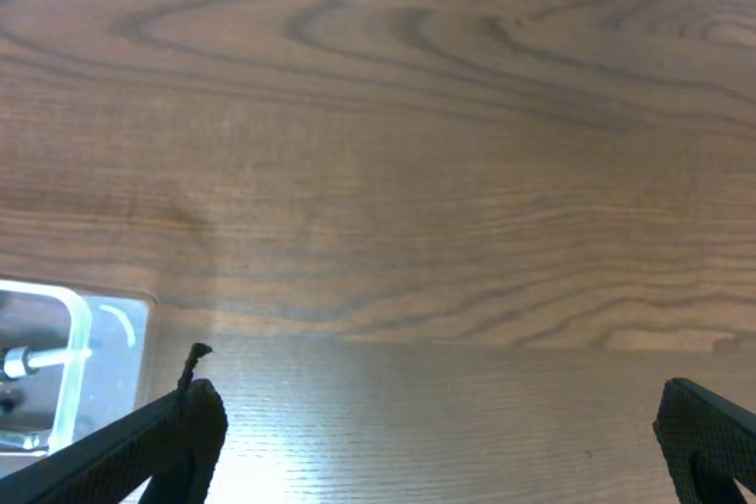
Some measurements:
Prompt: how far till the fingertips are even with the screwdriver located at <18, 361>
Answer in centimeters. Return JSON.
Response: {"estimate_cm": 19.8}

Prompt: For alignment with the screwdriver located at <18, 361>, is a left correction of the hand required? Return JSON.
Response: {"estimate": true}

